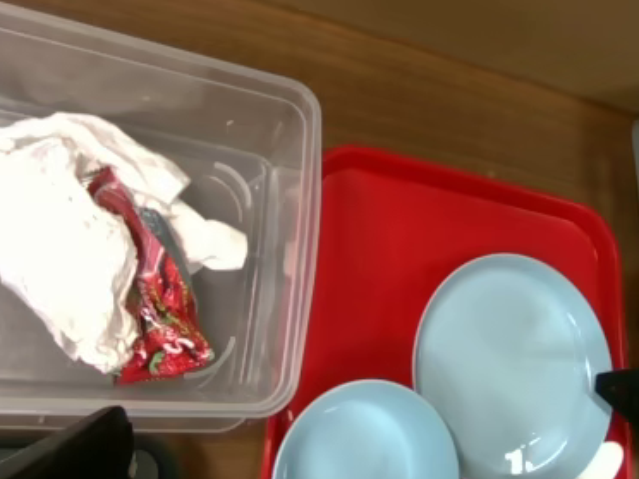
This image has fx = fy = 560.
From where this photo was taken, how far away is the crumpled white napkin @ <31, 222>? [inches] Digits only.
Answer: 12.5
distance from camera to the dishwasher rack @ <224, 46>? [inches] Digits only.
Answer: Dishwasher rack not found.
